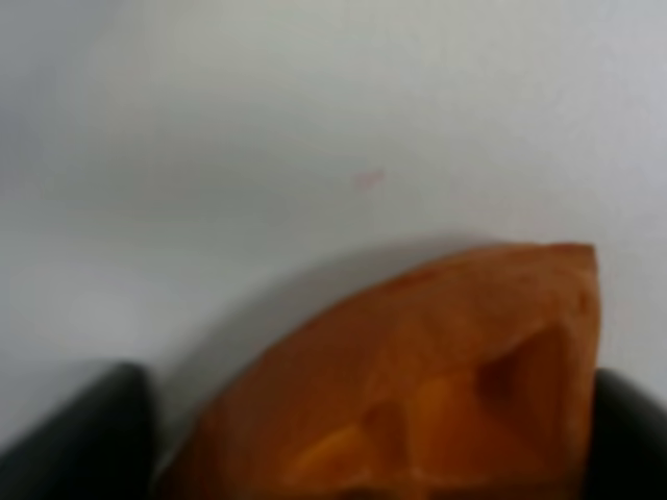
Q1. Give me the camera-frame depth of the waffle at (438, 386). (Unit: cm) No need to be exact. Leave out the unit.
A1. 8

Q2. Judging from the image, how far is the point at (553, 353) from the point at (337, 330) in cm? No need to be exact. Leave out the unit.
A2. 3

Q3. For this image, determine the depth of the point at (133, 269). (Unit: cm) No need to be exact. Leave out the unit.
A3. 10

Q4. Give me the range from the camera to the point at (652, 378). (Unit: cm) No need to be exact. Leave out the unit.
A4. 10

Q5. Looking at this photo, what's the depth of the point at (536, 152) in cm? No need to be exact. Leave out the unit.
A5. 9

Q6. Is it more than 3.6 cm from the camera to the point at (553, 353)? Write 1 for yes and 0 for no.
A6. 1

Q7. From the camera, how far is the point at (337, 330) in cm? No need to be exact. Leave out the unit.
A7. 9

